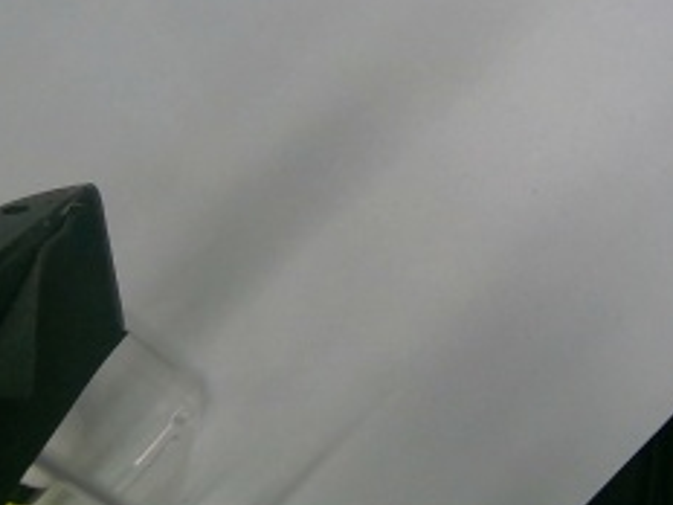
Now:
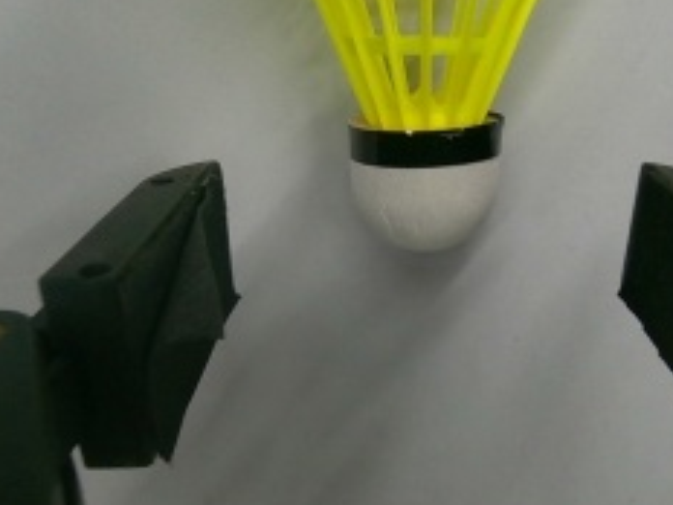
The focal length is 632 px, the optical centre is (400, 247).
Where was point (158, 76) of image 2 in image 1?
out of view
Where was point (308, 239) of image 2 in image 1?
out of view
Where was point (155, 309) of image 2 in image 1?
on the gripper
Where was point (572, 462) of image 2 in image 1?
out of view
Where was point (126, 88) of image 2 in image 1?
out of view
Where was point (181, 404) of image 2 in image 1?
on the gripper
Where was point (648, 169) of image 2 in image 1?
on the gripper
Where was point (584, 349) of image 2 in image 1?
out of view
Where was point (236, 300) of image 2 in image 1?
on the gripper
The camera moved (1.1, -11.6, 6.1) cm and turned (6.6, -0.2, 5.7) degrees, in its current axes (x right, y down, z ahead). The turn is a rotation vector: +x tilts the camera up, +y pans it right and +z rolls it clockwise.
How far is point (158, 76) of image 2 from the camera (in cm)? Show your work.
Match in image 1: out of view, so can't triangulate
Depth ≈ 11.6 cm
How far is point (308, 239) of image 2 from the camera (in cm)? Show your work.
Match in image 1: out of view, so can't triangulate
Depth ≈ 12.4 cm
